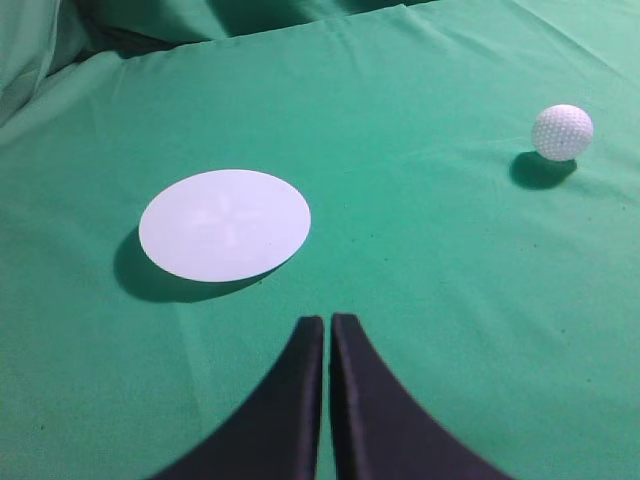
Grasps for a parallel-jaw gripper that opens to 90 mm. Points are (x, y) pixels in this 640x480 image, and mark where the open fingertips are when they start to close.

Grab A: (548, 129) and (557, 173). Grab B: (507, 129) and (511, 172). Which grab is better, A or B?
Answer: A

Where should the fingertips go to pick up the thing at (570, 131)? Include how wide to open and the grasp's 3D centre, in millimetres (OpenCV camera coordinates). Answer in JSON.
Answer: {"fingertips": [[513, 151], [604, 153]], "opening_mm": 60, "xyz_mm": [174, -52, 362]}

